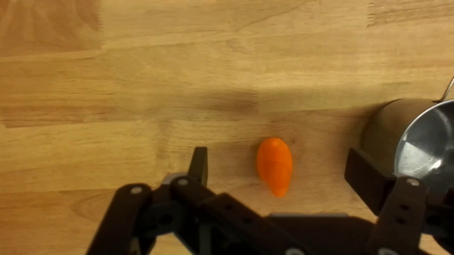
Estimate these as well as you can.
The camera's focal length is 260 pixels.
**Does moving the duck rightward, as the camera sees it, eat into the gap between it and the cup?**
yes

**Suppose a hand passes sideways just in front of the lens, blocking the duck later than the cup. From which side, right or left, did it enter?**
right

